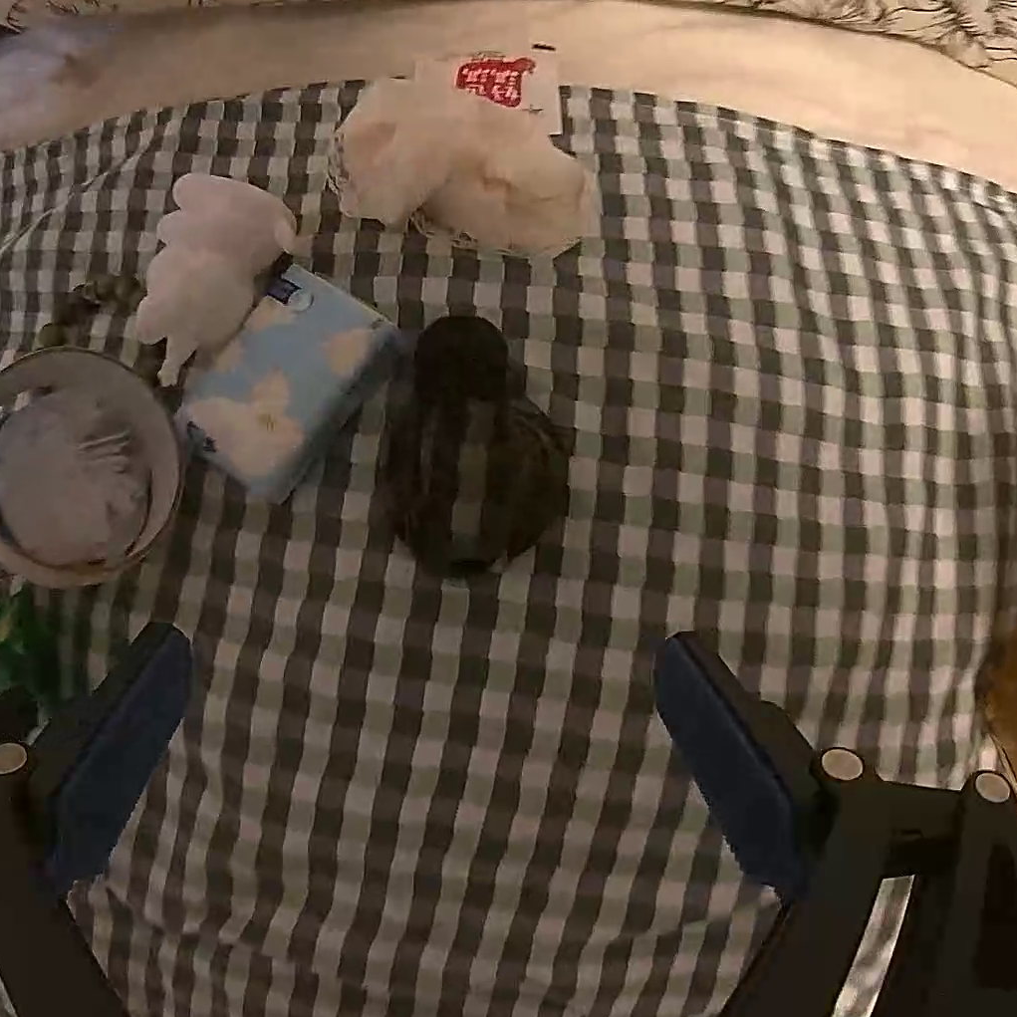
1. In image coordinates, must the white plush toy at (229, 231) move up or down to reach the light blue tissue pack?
Down
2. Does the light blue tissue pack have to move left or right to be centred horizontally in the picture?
Right
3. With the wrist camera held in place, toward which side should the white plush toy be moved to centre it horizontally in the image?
Right
